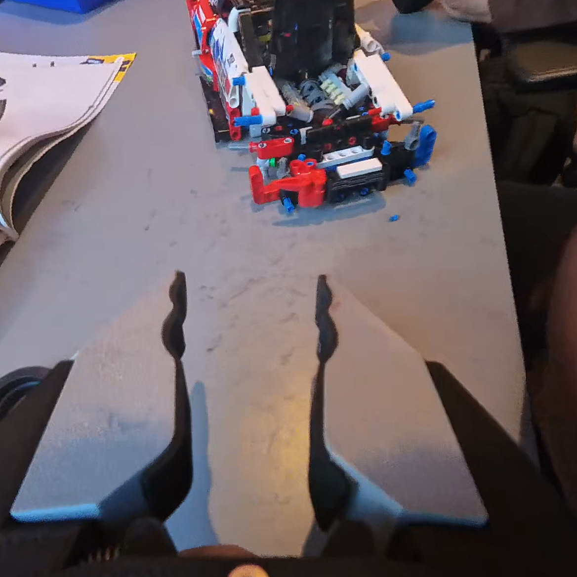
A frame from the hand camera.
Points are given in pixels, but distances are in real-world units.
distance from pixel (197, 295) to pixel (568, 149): 0.889 m
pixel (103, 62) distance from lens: 0.403 m
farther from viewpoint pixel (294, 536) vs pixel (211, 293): pixel (211, 293)
